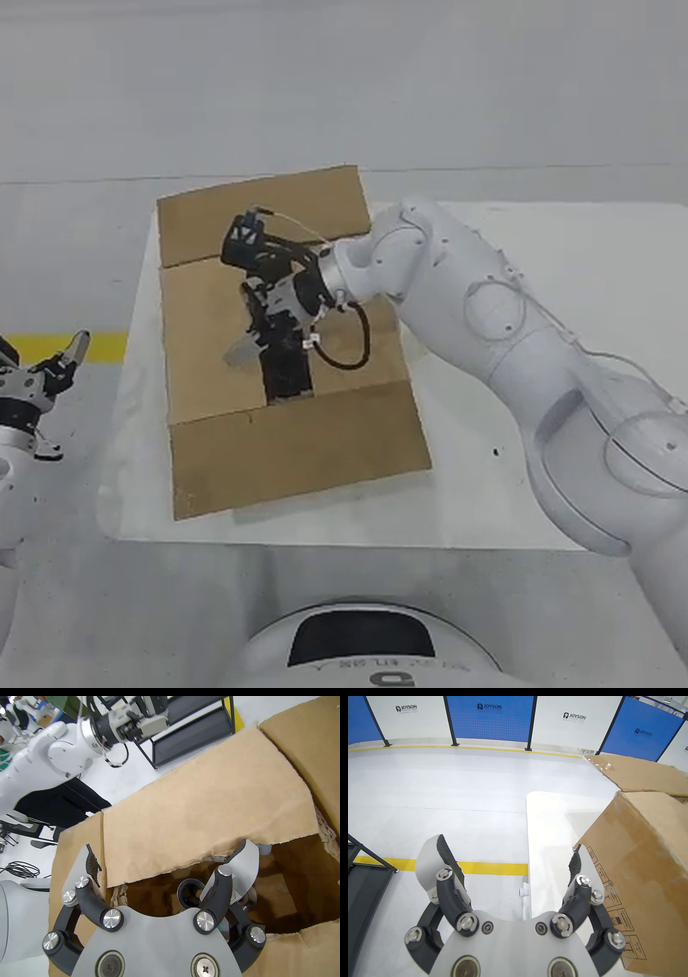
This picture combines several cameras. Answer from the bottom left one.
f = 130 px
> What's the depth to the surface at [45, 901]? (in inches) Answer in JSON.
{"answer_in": 13.5}
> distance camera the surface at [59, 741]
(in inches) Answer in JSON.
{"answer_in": 9.6}
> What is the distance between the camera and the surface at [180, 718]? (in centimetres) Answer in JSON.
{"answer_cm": 93.0}
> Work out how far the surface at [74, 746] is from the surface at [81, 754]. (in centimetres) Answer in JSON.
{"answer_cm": 2.0}
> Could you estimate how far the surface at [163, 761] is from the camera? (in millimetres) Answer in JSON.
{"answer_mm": 1286}
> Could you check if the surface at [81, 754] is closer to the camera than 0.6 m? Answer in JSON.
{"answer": true}
